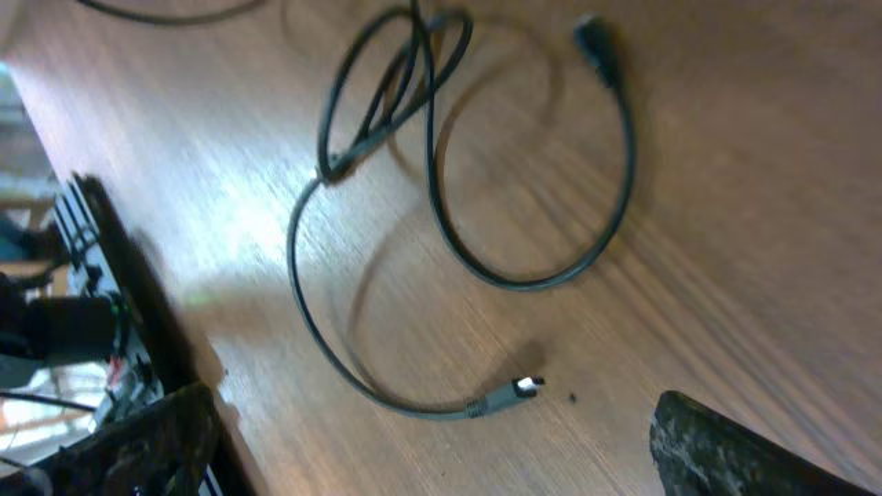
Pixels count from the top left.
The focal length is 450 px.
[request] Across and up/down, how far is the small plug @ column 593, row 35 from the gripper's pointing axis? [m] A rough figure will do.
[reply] Aligning the claw with the small plug @ column 593, row 35 in the gripper's own frame takes 0.09 meters to the right and 0.08 meters up.
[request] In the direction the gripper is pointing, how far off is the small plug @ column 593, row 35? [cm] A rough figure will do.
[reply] 20 centimeters along the approach axis.
